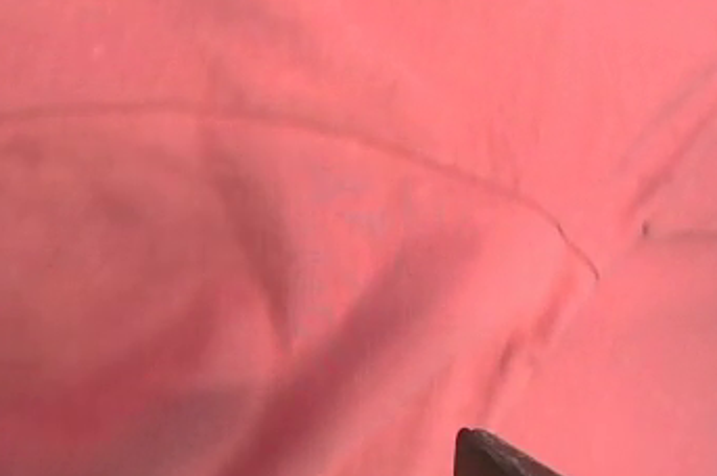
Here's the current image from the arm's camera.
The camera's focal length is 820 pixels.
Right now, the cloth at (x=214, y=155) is 79 mm from the gripper tips.
